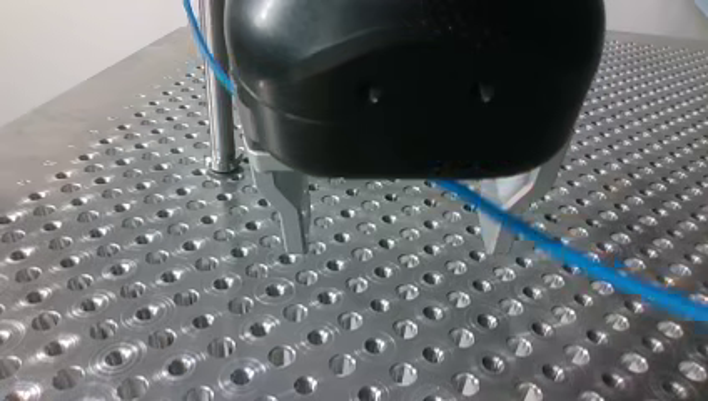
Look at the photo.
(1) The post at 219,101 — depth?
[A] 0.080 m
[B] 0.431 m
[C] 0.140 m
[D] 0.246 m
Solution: D
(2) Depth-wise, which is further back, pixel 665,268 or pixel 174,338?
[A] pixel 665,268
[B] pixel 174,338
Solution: A
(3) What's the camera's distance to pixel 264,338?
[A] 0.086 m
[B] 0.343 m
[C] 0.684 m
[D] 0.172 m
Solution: D
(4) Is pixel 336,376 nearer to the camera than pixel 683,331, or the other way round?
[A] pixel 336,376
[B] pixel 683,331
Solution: A
